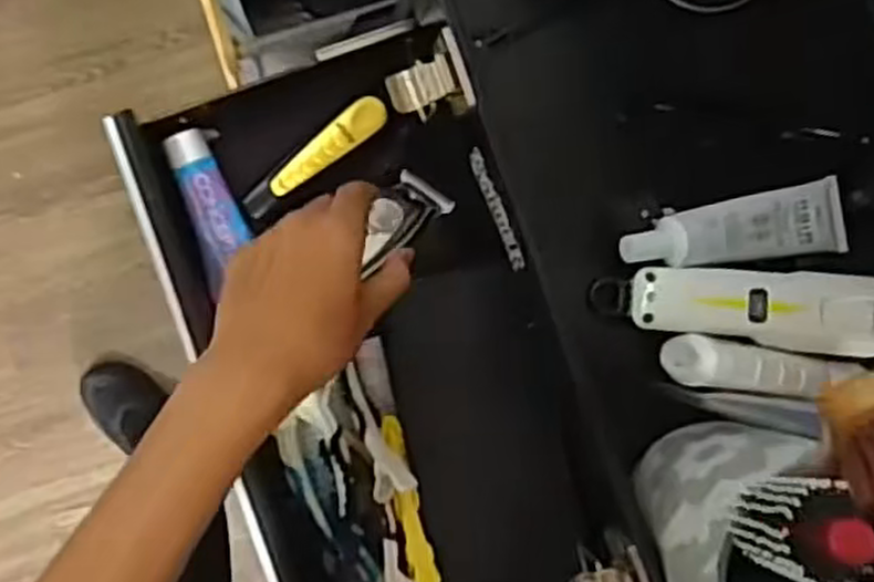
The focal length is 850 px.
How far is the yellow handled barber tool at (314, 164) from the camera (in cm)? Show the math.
Edge pixels: (245, 207), (385, 104)
True size across the view ≈ 11.2 cm
Apparent size = √((385 − 245)² + (207 − 104)²) = 174 px
Depth = focal length × true size ÷ apparent size = 850 × 11.2 ÷ 174 = 54.7 cm
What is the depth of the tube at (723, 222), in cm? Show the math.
Edge pixels: (620, 238), (844, 218)
True size across the view ≈ 13.0 cm
Apparent size = √((844 − 620)² + (238 − 218)²) = 225 px
Depth = focal length × true size ÷ apparent size = 850 × 13.0 ÷ 225 = 49.1 cm
